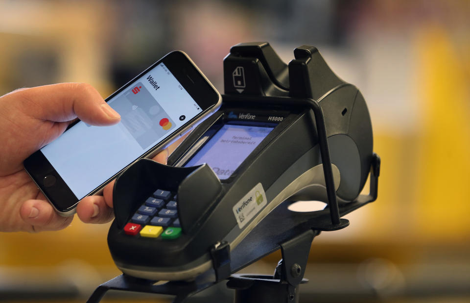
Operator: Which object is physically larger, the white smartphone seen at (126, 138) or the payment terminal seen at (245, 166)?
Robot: the payment terminal
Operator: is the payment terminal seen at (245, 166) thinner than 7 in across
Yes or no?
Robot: yes
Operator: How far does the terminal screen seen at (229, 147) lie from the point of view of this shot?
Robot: ~20.3 in
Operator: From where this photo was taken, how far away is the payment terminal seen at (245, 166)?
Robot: ~19.0 in
